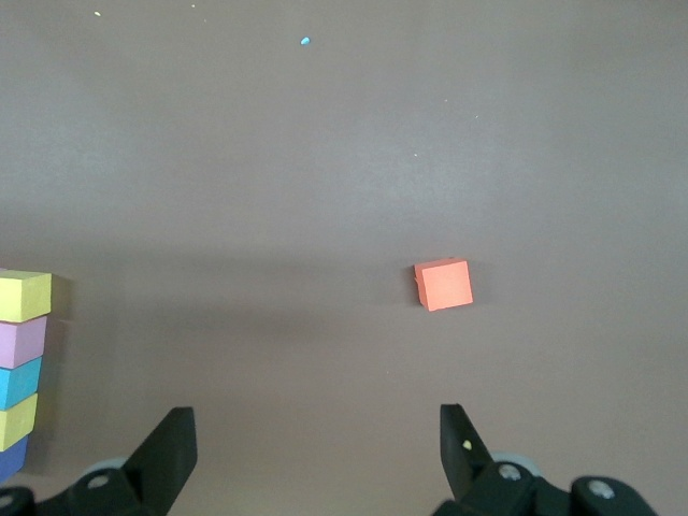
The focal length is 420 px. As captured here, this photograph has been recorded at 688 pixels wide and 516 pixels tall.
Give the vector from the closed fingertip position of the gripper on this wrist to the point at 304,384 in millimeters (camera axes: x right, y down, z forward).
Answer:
(-53, 131, 473)

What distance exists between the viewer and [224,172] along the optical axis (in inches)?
23.56

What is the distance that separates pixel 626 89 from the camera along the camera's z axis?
0.586 m

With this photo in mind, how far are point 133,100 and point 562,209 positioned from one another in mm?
638

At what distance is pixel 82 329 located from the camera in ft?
2.052

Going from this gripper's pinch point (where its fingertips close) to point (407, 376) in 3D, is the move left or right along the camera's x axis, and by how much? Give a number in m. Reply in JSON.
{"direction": "right", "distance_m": 0.105}

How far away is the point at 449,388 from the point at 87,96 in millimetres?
682

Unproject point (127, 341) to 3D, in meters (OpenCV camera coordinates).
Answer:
(-0.333, 0.124, 0.628)

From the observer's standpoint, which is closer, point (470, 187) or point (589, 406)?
point (470, 187)

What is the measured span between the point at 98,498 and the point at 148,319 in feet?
1.904

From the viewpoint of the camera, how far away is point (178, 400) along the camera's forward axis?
639 millimetres

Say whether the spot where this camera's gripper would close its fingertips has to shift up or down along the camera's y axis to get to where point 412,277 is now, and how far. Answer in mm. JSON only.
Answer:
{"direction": "up", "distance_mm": 33}

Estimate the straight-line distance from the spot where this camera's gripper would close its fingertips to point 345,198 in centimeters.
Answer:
46.4

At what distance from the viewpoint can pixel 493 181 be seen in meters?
0.601

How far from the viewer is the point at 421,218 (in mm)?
608

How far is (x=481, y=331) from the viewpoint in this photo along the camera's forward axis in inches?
24.72

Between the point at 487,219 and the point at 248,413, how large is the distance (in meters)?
0.466

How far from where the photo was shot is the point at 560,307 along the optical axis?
0.624m

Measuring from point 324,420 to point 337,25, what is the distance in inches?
22.87

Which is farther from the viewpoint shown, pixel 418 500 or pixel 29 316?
pixel 418 500

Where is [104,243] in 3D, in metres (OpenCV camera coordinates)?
(-0.357, -0.024, 0.610)

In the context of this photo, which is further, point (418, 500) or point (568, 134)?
point (418, 500)

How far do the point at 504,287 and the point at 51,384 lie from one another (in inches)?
27.90

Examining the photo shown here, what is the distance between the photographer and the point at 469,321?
2.054 ft

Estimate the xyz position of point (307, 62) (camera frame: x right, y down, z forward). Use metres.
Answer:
(-0.054, -0.276, 0.581)
